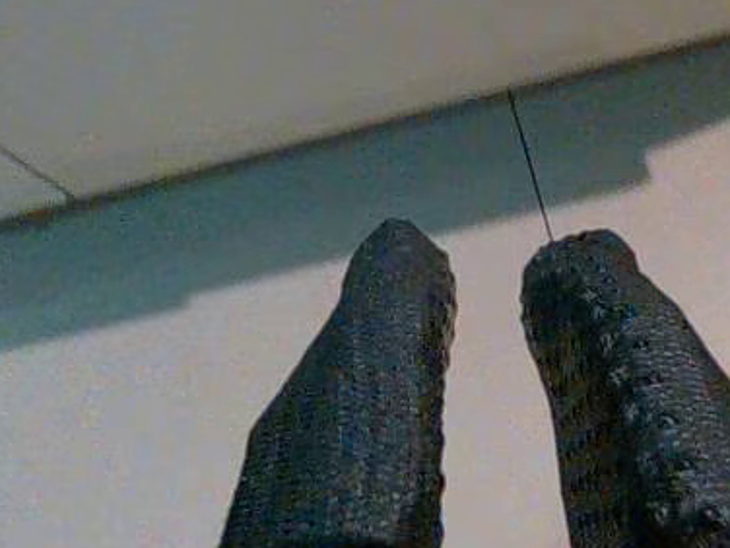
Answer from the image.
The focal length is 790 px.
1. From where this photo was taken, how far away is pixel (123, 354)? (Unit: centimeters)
80.5 cm.
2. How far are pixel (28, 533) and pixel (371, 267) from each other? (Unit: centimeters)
79.6 cm.
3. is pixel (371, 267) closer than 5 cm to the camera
No.
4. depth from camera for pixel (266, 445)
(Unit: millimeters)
66 mm.
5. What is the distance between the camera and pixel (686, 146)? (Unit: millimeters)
731 mm.
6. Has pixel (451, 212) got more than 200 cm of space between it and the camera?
No.
